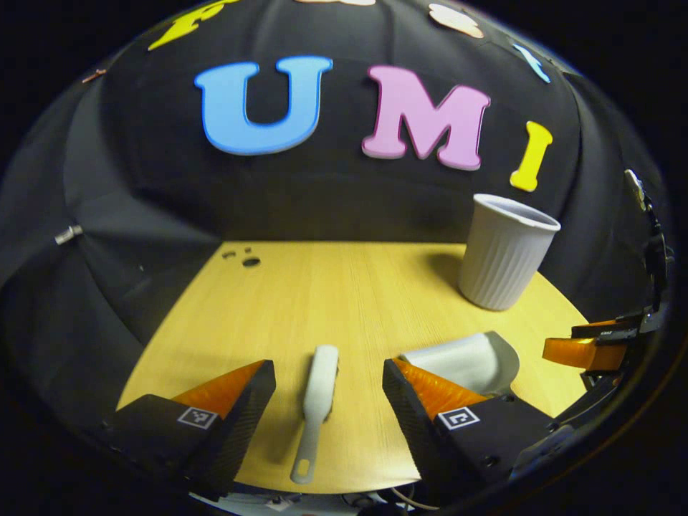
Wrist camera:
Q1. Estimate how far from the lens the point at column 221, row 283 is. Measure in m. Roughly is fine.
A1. 0.55 meters

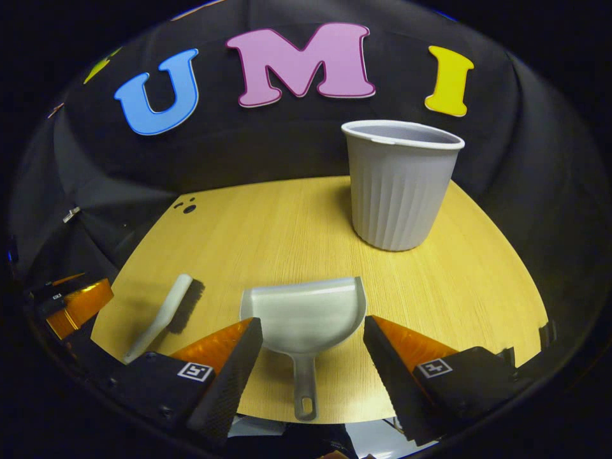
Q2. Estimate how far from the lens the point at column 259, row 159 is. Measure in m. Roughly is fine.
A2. 0.60 meters

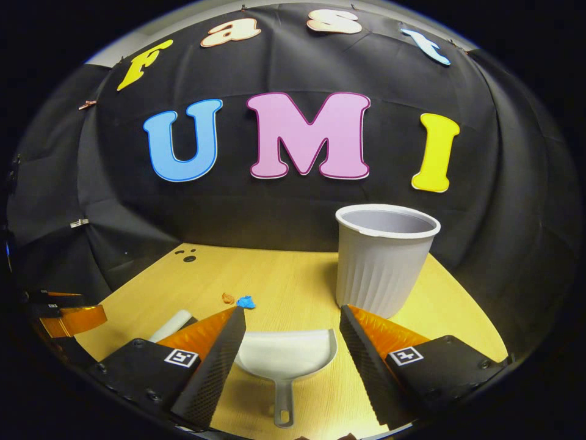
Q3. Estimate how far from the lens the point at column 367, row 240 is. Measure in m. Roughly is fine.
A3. 0.30 meters

